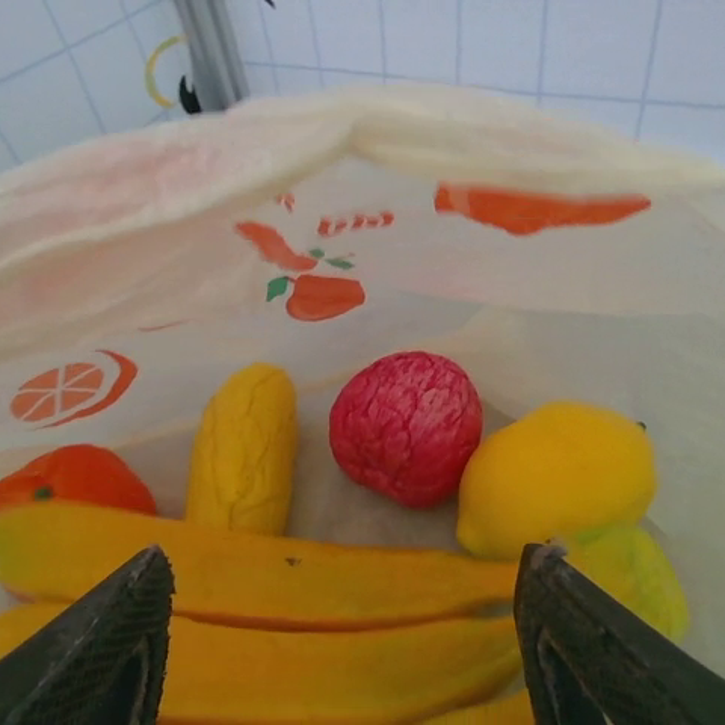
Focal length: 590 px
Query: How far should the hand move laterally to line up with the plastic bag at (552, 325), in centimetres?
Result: 12.6 to the right
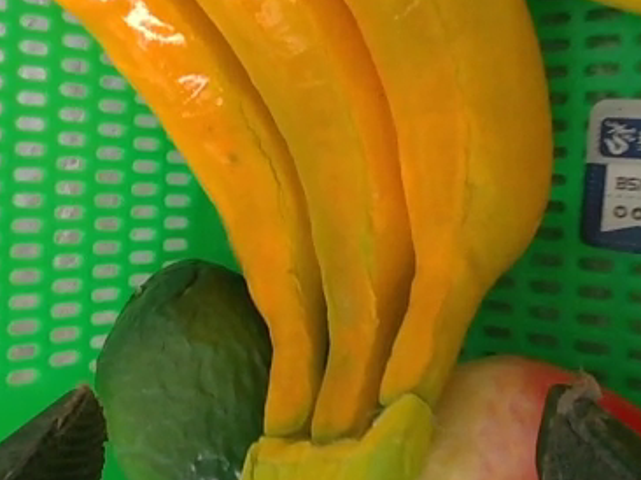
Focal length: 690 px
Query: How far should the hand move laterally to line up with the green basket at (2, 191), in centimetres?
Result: 8.8 to the left
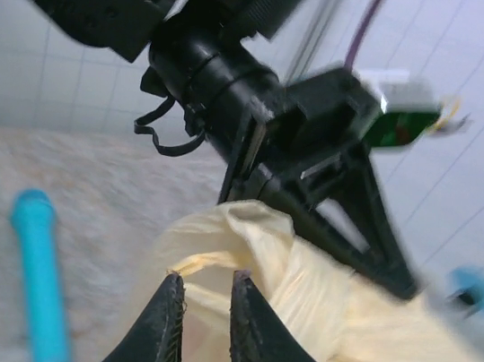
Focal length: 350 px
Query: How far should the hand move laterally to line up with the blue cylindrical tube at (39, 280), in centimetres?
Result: 15.5 to the left
